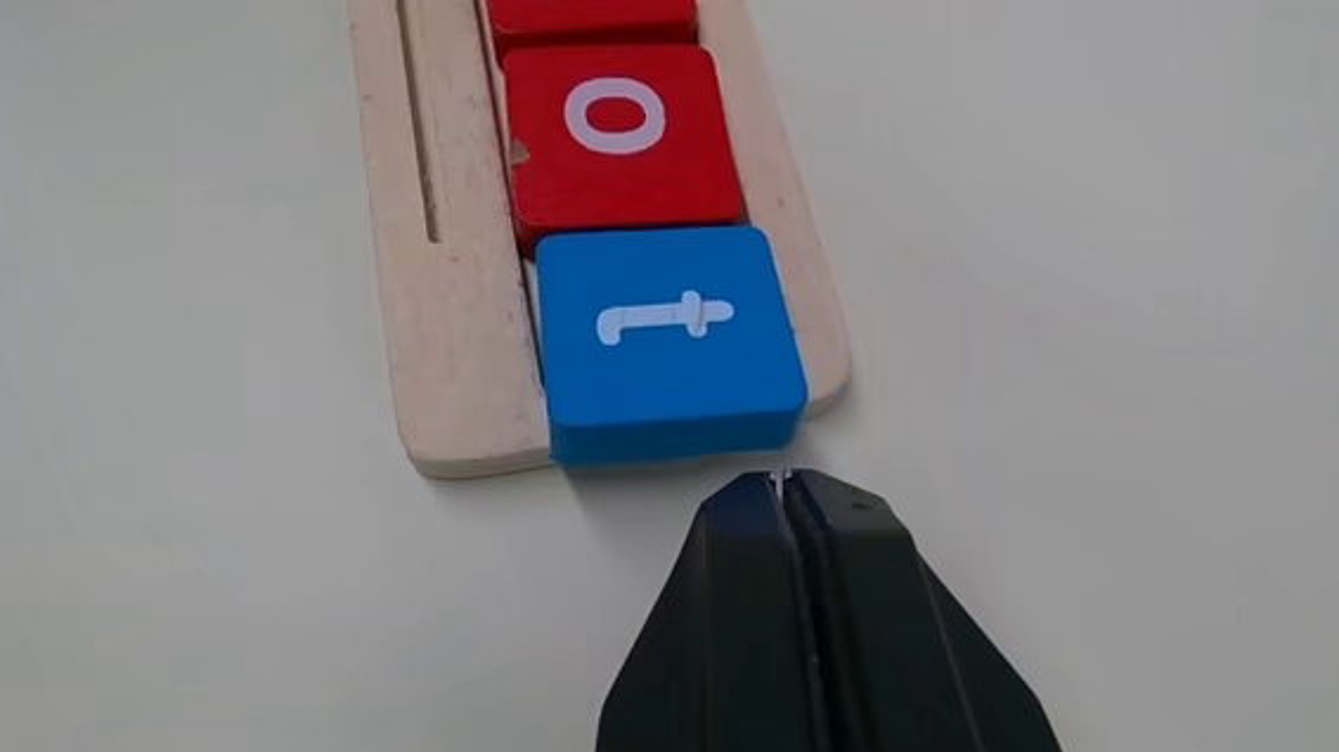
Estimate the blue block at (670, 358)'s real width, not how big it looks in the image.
3.3 centimeters.

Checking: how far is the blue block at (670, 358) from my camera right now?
12.2 centimeters.

